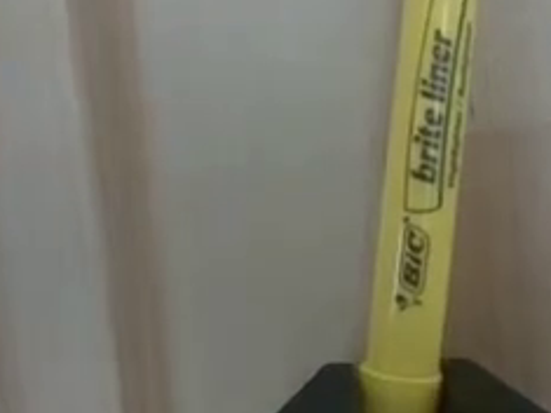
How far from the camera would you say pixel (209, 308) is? 0.112 meters
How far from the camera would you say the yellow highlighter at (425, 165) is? 0.098 meters
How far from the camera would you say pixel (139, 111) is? 0.111 meters
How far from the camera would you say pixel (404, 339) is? 0.098 meters
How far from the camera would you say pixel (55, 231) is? 0.116 meters
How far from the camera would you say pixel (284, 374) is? 0.110 meters
